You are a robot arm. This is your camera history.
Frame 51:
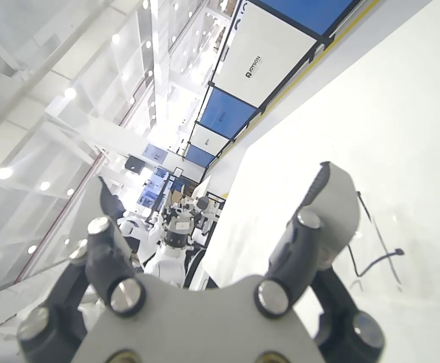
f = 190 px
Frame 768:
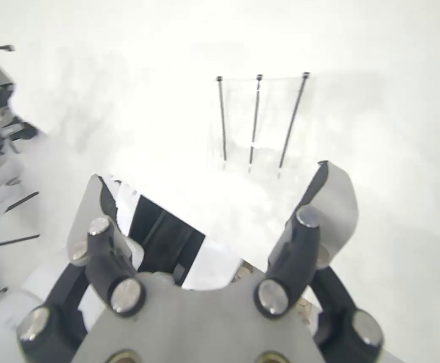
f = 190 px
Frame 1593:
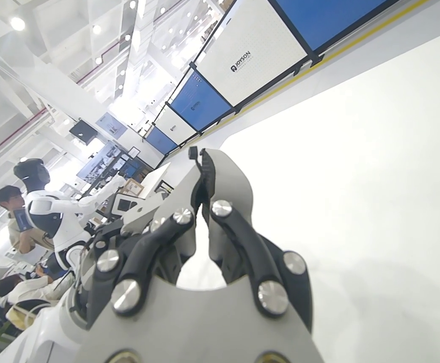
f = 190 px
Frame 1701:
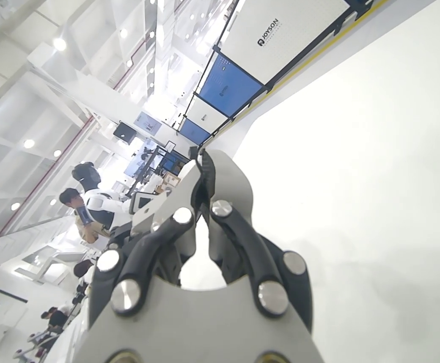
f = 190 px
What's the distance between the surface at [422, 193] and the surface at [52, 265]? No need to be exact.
5.4 m
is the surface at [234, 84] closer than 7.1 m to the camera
yes
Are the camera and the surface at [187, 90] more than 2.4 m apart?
yes
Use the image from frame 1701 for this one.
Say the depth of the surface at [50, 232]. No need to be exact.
4.3 m
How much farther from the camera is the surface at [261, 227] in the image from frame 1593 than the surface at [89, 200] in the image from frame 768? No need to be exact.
0.2 m
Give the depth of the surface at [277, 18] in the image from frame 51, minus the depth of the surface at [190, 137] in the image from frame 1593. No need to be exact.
-2.2 m
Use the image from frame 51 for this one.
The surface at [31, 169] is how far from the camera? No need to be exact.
3.3 m
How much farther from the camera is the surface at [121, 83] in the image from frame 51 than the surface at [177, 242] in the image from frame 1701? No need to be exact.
4.0 m
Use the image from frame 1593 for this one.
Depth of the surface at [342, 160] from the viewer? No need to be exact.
0.3 m
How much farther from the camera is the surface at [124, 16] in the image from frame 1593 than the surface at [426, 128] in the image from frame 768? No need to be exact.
3.5 m
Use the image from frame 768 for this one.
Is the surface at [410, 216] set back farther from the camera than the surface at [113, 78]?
no
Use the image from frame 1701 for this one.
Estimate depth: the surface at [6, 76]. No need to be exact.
2.4 m
